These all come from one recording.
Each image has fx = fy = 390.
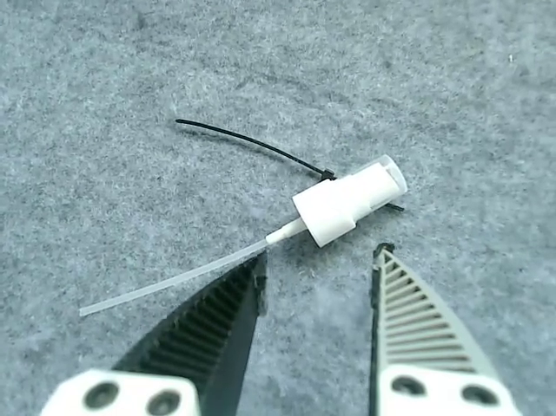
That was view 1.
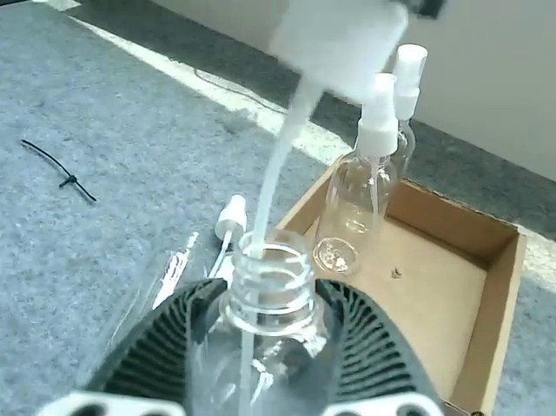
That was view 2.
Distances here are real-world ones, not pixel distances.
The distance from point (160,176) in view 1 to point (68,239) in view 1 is 5 centimeters.
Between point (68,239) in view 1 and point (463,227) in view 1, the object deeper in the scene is point (68,239) in view 1.
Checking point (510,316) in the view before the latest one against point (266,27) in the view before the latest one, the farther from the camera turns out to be point (266,27) in the view before the latest one.
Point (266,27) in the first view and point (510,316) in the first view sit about 16 centimeters from each other.
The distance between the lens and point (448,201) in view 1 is 16 centimeters.
